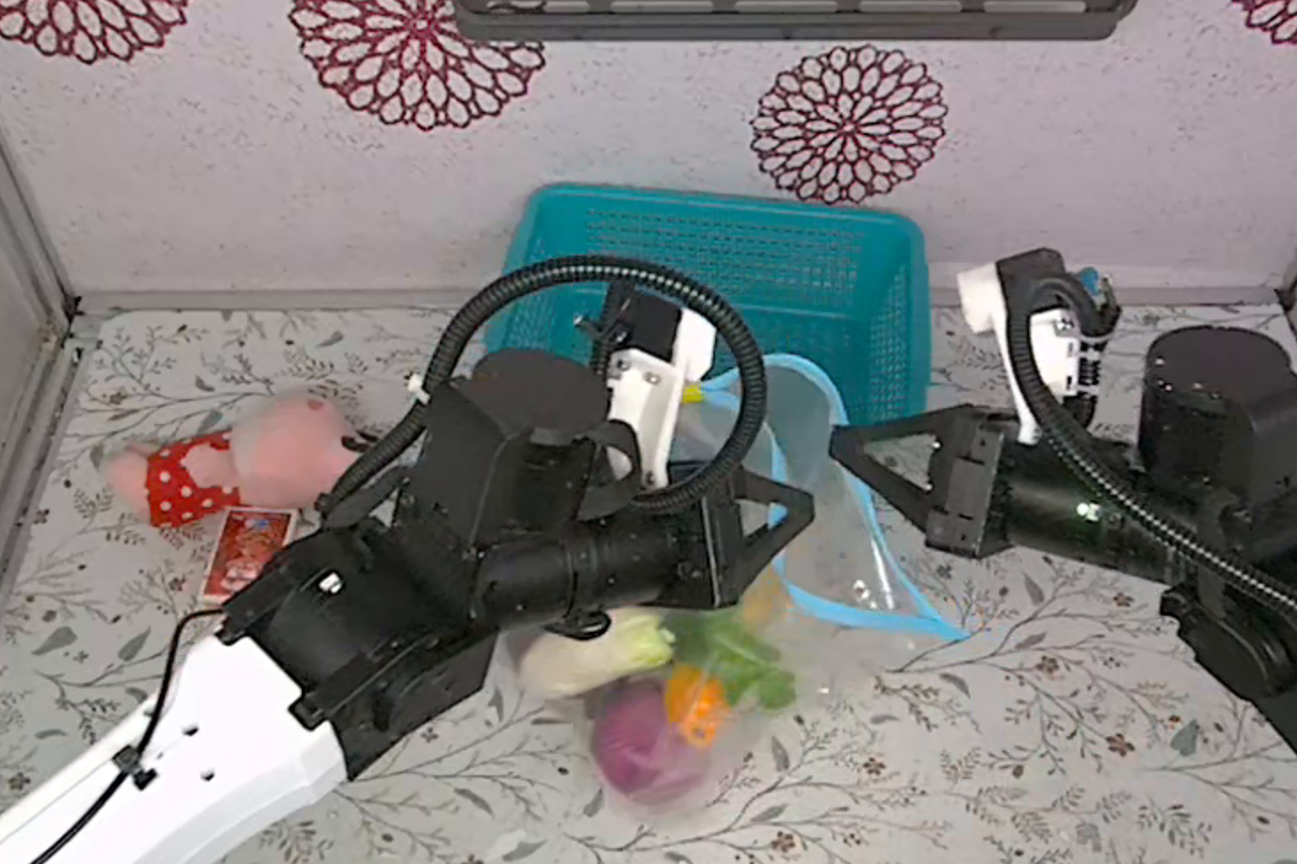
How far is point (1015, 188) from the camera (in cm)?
119.8
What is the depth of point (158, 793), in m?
0.45
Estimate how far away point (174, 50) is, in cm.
106.9
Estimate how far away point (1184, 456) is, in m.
0.56
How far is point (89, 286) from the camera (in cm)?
128.5
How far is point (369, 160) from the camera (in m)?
1.16
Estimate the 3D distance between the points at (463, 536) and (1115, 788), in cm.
62.3
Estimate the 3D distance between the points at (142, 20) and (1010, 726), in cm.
86.5
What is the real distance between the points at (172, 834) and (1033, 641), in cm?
72.7
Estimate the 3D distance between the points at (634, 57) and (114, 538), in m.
0.58
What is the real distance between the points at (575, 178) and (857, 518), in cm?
57.7
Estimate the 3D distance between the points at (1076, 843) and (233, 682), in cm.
65.2
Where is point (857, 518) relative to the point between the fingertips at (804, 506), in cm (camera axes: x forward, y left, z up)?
2.2, -3.1, -0.8
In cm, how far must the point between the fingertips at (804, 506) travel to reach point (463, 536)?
22.3
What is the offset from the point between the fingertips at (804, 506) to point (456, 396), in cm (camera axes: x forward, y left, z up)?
-17.0, 15.5, 5.2
